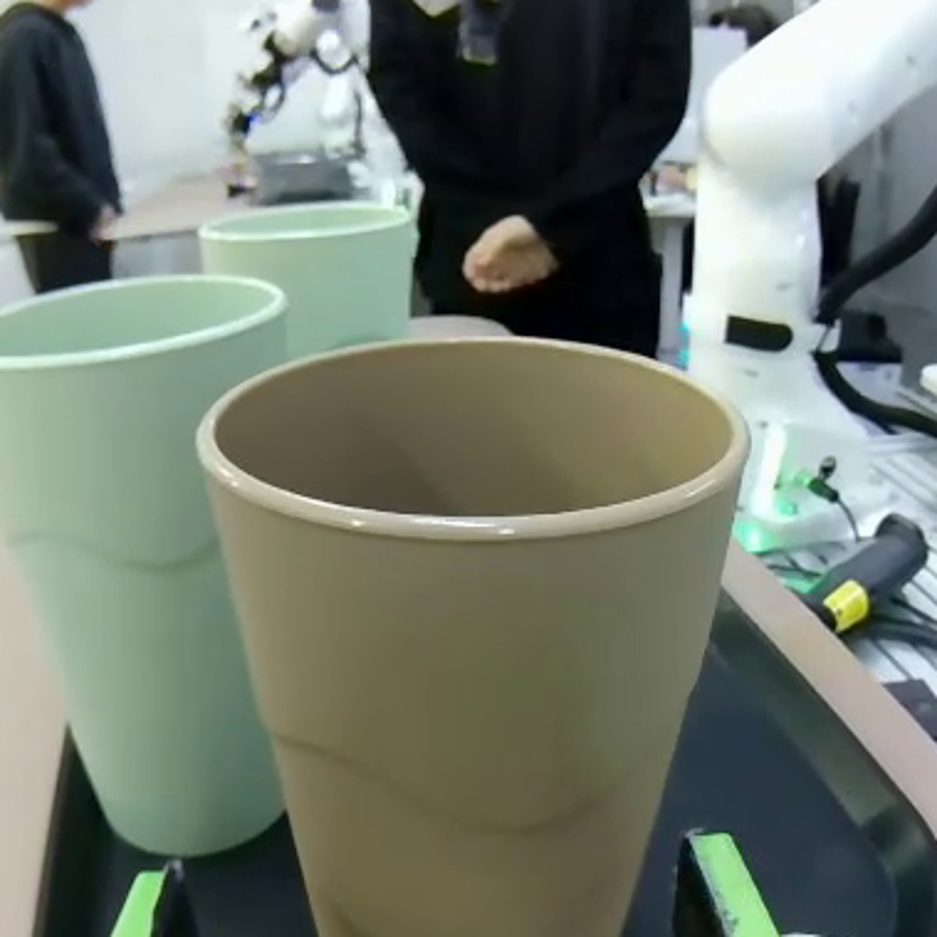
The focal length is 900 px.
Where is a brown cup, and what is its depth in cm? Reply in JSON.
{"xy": [473, 700], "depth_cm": 11.6}
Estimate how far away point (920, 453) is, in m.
0.876
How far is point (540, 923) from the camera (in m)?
0.146
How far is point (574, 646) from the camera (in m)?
0.112
